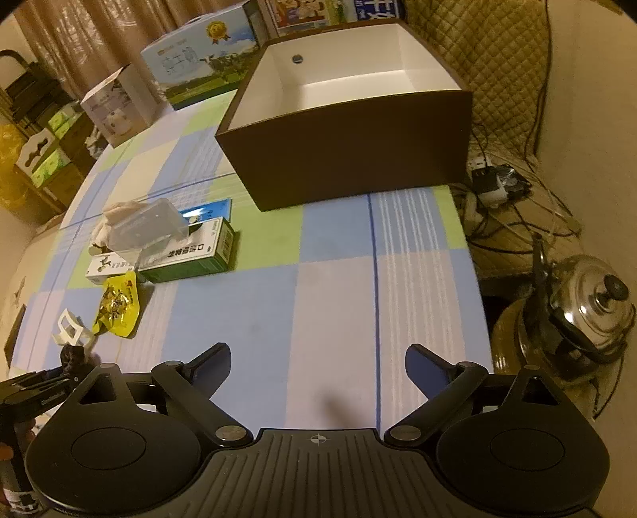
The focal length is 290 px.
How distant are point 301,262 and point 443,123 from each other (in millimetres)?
194

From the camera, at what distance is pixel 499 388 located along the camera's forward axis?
7.2 centimetres

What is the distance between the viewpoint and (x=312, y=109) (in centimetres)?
22.9

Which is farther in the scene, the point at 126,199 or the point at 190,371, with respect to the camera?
the point at 126,199

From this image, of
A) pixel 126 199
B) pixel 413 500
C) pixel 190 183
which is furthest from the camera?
pixel 126 199

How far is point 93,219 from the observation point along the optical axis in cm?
47.9

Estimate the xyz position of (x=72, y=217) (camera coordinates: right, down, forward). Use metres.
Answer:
(-0.582, -0.141, 0.522)

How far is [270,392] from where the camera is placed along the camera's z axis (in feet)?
0.77

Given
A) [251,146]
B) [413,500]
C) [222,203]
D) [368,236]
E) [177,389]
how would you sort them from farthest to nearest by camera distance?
[222,203] > [368,236] > [251,146] > [177,389] > [413,500]

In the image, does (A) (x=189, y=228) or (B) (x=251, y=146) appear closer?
(B) (x=251, y=146)

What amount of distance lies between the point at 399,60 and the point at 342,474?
615 mm

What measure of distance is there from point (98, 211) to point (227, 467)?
2.109ft

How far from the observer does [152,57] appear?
0.47 m

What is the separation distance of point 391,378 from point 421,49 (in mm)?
414

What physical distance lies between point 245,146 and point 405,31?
0.36m

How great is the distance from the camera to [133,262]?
327mm

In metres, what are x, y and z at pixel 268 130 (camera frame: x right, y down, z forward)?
(-0.044, -0.133, 0.247)

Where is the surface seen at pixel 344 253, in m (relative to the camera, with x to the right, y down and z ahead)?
(0.026, -0.022, 0.289)

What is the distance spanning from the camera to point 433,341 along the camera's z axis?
0.23m

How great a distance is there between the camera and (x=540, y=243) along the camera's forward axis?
401 mm

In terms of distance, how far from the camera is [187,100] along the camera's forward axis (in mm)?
601

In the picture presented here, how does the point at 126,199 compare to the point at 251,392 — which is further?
the point at 126,199

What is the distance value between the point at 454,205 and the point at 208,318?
28.1cm
